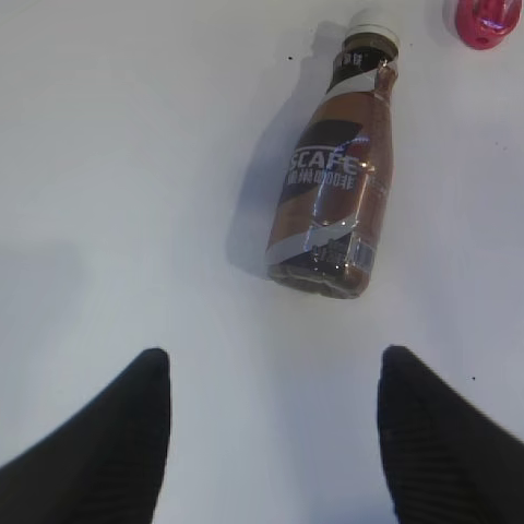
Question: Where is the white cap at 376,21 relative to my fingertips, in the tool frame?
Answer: In the end effector's own frame, reaching the white cap at 376,21 takes a move of 5.9 centimetres to the right, 8.1 centimetres up and 23.2 centimetres forward.

